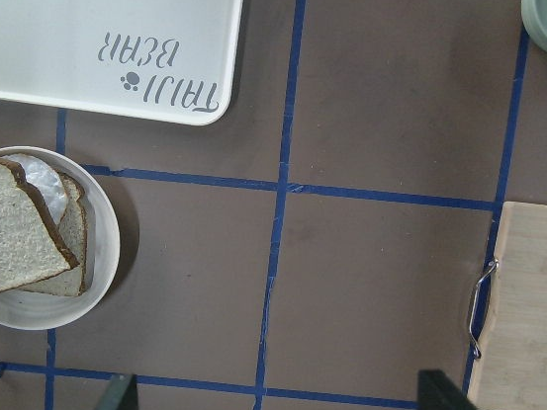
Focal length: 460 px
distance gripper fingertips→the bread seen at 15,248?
40 centimeters
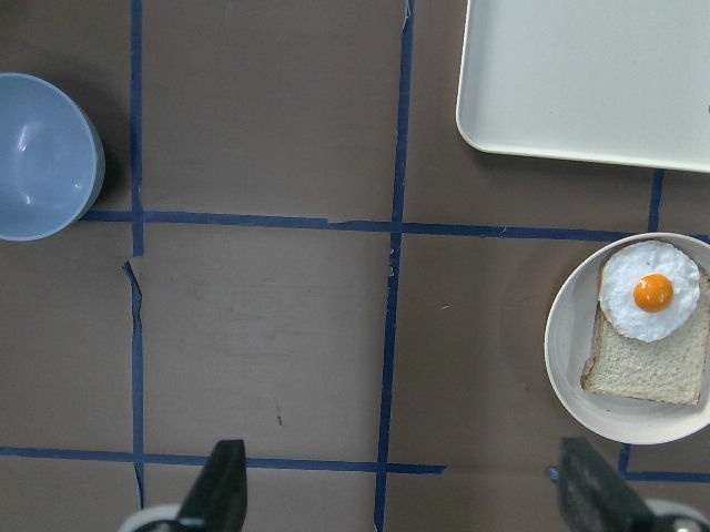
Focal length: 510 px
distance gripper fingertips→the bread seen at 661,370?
43 centimeters
